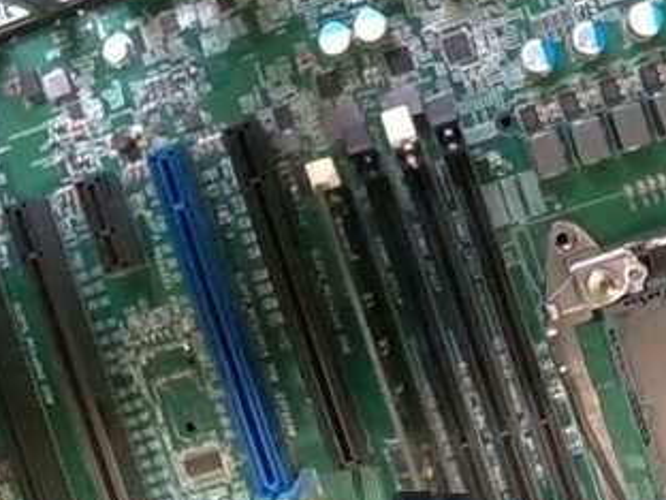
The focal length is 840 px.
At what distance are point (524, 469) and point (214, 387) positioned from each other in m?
0.082

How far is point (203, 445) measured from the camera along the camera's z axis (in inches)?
8.91

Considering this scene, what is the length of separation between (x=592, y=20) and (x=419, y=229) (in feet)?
0.221

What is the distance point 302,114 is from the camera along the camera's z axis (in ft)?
0.705

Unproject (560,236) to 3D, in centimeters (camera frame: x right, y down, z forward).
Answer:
(5.7, -0.4, 20.9)

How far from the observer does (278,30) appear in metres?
0.214

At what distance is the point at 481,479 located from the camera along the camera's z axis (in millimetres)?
213

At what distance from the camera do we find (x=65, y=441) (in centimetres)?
23.1

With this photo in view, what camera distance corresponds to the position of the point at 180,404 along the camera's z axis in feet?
0.743

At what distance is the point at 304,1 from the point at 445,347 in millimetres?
95

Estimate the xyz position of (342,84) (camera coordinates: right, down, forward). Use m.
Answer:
(0.003, -0.042, 0.213)

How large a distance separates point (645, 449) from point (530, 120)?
8.7 cm

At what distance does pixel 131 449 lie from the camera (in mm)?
228

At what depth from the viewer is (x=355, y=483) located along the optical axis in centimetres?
22.2

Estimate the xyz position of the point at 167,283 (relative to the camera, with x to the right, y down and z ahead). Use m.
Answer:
(-0.043, 0.008, 0.224)

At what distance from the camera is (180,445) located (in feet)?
0.746

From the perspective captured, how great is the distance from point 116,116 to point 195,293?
52 mm

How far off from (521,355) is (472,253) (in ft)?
0.091
